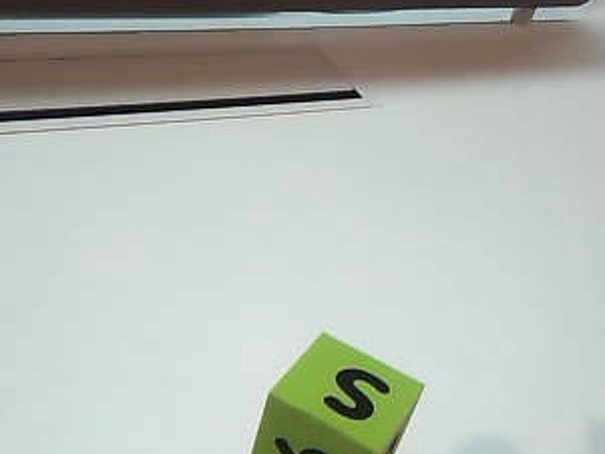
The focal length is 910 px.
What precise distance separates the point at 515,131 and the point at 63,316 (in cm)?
49.5

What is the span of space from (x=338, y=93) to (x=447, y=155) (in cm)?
12.0

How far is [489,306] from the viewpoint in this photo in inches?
24.42

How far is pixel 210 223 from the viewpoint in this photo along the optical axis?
625 millimetres

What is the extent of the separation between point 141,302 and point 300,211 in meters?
0.164

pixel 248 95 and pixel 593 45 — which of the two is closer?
pixel 248 95

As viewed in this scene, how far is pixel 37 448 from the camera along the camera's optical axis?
43.2 centimetres

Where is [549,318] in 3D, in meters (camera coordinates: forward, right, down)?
(0.624, 0.167, 0.062)

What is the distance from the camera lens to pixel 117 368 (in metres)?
0.490

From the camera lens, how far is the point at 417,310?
1.959 ft

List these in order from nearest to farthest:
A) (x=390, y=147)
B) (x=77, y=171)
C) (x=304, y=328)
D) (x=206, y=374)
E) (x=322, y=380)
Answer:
(x=322, y=380) → (x=206, y=374) → (x=304, y=328) → (x=77, y=171) → (x=390, y=147)

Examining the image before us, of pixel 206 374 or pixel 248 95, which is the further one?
pixel 248 95

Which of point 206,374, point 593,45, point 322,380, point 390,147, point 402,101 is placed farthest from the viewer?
point 593,45

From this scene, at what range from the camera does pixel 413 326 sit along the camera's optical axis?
581 mm

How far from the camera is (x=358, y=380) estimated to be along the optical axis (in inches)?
14.89

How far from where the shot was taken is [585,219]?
0.751 meters

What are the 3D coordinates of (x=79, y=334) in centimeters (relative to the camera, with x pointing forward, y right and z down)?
(50.6, -12.6, 6.0)

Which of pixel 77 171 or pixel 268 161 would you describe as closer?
pixel 77 171

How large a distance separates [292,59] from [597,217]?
314 millimetres

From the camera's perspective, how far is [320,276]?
1.985ft

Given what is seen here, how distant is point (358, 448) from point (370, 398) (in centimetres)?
2.7

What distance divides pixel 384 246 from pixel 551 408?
169 millimetres

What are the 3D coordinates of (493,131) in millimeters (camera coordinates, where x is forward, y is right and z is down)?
(846, 171, -85)
